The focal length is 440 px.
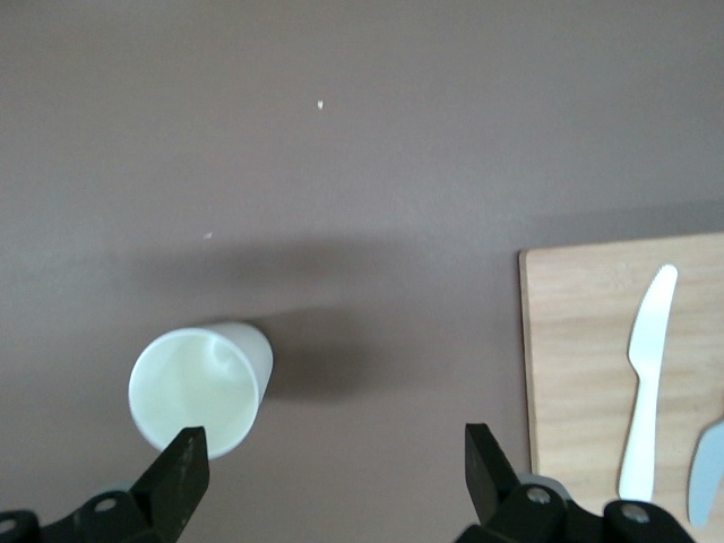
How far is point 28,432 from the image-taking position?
0.337 m

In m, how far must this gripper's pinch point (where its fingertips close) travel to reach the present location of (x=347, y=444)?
0.183

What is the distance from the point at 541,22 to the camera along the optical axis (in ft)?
1.011

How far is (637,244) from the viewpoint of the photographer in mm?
301

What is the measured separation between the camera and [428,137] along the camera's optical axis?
1.037 feet

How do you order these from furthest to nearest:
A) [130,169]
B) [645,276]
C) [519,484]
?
1. [130,169]
2. [645,276]
3. [519,484]

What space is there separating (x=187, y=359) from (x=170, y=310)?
0.044 metres

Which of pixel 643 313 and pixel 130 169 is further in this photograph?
pixel 130 169

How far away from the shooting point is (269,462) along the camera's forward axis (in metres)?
0.335

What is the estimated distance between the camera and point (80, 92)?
0.320 metres

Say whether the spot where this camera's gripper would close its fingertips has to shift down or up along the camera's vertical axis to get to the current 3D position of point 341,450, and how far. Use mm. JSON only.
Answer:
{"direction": "down", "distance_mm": 76}

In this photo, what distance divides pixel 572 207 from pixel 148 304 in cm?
32.3

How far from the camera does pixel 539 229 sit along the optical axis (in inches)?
12.53

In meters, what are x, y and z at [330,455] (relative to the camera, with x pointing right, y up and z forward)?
(-0.026, -0.139, 0.333)

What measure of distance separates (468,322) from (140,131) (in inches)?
11.06

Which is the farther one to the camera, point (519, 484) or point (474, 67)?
point (474, 67)

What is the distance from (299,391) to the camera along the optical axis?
33.1cm

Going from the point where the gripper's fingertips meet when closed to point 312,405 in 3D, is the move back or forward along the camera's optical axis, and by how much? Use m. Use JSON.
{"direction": "forward", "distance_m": 0.168}

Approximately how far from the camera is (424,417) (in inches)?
12.97

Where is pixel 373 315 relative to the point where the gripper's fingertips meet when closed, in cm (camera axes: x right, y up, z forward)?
(1.8, 2.9, 16.2)

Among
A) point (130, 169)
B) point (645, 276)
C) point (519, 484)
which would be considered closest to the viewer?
point (519, 484)

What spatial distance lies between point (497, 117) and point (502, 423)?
0.226 meters

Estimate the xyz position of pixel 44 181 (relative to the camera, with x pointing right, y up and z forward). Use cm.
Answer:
(-24.0, 6.9, 32.5)

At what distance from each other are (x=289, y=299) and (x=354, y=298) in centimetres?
4.9

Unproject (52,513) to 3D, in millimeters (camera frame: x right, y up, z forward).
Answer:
(-245, -188, 341)

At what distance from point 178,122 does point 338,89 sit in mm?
121

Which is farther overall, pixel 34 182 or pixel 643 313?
pixel 34 182
